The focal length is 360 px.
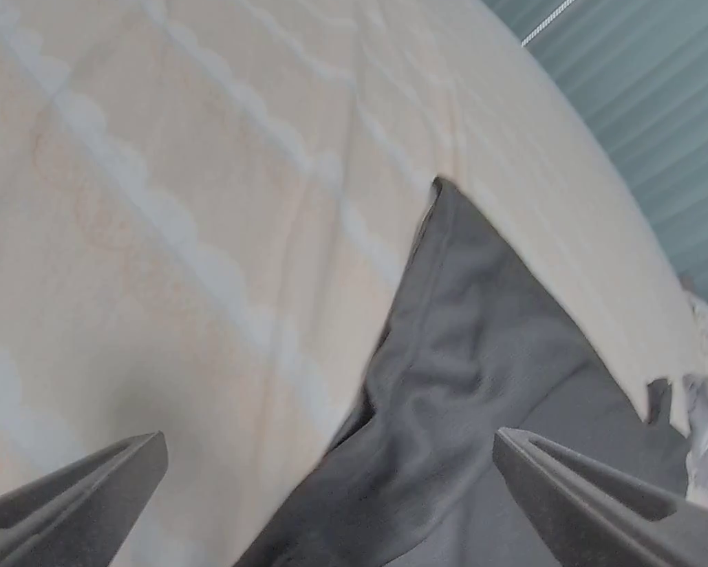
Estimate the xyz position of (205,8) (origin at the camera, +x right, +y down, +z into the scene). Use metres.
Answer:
(-0.090, -0.170, 0.172)

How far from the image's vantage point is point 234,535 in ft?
0.315

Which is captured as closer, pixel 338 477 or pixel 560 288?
pixel 338 477

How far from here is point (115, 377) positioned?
0.092 metres

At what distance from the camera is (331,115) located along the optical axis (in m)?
0.193

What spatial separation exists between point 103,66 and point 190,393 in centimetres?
14.6

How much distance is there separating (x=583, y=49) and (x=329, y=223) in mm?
1584

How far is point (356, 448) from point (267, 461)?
0.033 metres

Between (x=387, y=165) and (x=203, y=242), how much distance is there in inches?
5.08

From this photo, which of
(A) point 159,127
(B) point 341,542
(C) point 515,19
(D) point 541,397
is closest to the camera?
(B) point 341,542

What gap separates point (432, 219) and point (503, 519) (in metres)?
0.166

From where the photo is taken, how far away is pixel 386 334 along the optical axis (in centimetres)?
16.1

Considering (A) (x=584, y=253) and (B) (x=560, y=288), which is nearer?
(B) (x=560, y=288)

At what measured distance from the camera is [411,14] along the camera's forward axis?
1.233 feet

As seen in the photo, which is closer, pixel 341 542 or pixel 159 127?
pixel 341 542

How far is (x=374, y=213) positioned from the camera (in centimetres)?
18.8

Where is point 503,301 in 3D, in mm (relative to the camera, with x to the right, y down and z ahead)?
(96, 12, 221)

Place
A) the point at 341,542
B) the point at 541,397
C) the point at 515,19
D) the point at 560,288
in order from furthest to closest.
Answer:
the point at 515,19 → the point at 560,288 → the point at 541,397 → the point at 341,542

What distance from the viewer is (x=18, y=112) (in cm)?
9.2

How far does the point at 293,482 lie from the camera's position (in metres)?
0.114

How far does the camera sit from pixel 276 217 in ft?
0.486

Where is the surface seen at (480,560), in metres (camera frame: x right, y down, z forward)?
(0.059, 0.126, 0.136)

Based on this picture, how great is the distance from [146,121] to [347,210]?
102 millimetres
